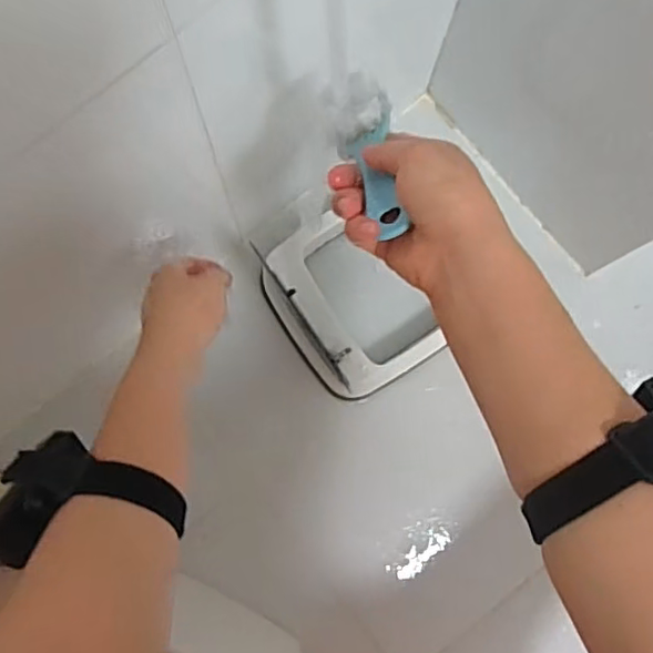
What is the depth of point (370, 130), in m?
0.39
